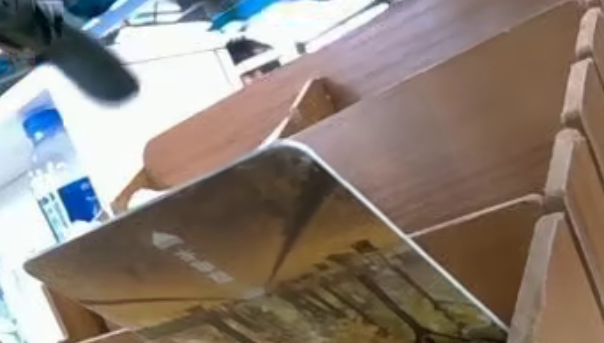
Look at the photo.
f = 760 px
I want to know how far pixel x=253, y=103 is from the camera.
~28.2 cm
Can you tell how far pixel x=523, y=43 is from the camera?
~19.0 cm
In the actual world, pixel x=541, y=41 is how far from pixel x=377, y=71?
~7.4 cm
From where this photo was taken, how far away is pixel x=377, y=71?
~25.5 cm
What's the straight distance from pixel x=382, y=48 over to pixel x=253, y=103?
~5.5 cm
What distance is pixel x=541, y=41 from the camera at?
~18.8 cm
Estimate the distance from the camera to pixel x=382, y=48.
~25.1 cm
